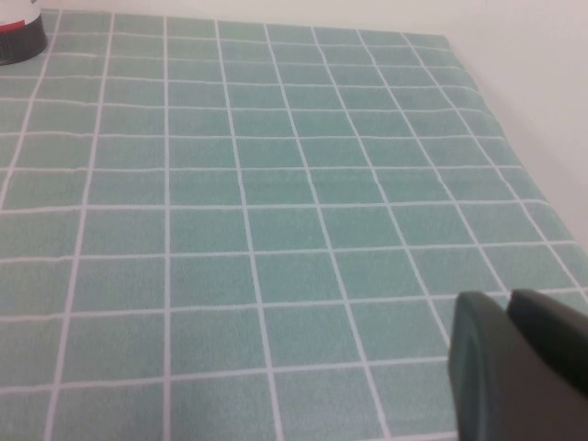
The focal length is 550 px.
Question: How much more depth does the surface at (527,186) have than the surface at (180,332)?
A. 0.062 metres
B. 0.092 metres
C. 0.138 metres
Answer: C. 0.138 metres

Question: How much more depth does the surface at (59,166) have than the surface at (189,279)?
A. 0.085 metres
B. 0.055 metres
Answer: B. 0.055 metres

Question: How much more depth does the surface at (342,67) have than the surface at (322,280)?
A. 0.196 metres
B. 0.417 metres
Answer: A. 0.196 metres

